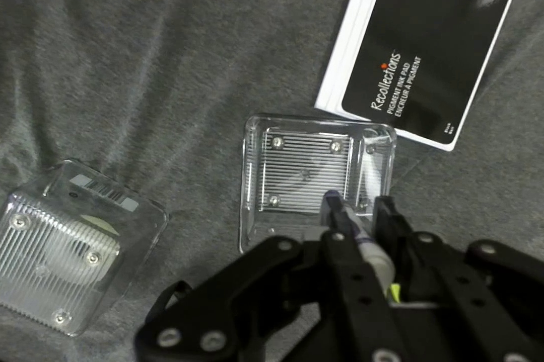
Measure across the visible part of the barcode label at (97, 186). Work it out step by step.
Physical size: about 5.2 cm
Edge pixels: (75, 176), (136, 206)
Size in pixels = sqrt((136 - 75)^2 + (206 - 176)^2) = 68 px
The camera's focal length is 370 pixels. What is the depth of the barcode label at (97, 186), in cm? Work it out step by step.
Depth = focal length * physical size / size in pixels = 370 * 5.2 / 68 = 28.3 cm
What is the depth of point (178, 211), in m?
0.33
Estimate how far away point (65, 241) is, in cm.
24.6
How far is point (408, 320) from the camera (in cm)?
9.1
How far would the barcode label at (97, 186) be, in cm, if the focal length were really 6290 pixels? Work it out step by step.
Depth = focal length * physical size / size in pixels = 6290 * 5.2 / 68 = 481.0 cm
